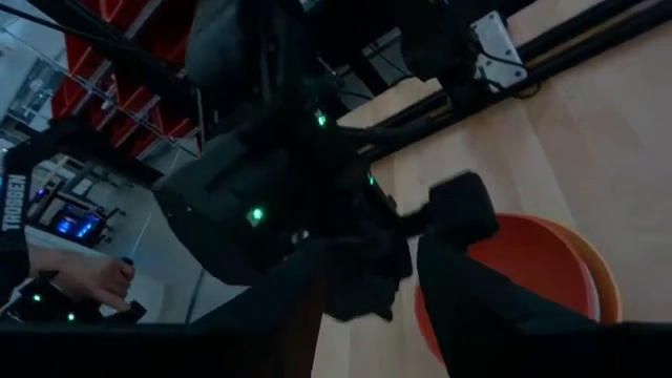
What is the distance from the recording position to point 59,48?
130.14 inches

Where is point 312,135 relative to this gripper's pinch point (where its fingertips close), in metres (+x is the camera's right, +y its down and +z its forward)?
(-0.026, -0.053, 0.103)

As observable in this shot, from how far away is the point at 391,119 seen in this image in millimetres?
629

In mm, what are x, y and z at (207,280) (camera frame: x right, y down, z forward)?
(-901, 620, 2350)

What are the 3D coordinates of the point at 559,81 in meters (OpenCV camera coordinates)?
(0.302, -0.149, 0.462)

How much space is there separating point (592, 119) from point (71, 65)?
251.3 centimetres

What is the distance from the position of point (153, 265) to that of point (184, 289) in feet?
2.521

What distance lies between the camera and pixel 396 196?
1.797 feet

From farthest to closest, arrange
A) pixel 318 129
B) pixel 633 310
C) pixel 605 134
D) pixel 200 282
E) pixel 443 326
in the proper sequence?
pixel 200 282 > pixel 605 134 > pixel 633 310 > pixel 318 129 > pixel 443 326

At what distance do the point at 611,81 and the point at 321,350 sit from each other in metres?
0.516

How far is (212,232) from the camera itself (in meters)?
0.169

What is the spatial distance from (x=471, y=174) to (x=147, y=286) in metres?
2.933

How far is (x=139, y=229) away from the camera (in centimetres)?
356.1

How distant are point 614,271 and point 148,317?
281.3 cm

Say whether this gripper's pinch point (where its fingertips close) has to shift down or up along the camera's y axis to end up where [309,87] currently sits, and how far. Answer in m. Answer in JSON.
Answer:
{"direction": "up", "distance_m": 0.082}

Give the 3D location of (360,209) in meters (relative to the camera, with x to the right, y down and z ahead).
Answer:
(0.016, 0.013, 0.238)

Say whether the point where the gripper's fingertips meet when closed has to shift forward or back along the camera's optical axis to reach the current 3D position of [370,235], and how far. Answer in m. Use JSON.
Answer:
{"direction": "forward", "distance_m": 0.120}

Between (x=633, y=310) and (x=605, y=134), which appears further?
(x=605, y=134)

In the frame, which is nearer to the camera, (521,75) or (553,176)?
(553,176)

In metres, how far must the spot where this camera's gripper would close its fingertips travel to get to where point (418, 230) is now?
0.177

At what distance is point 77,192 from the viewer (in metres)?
4.281

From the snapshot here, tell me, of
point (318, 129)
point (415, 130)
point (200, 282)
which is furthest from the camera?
point (200, 282)

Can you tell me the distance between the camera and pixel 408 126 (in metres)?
0.576

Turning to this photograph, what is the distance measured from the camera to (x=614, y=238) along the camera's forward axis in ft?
1.091

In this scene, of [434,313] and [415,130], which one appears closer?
[434,313]

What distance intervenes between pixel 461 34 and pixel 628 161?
0.239 m

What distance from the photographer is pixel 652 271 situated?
30.3 cm
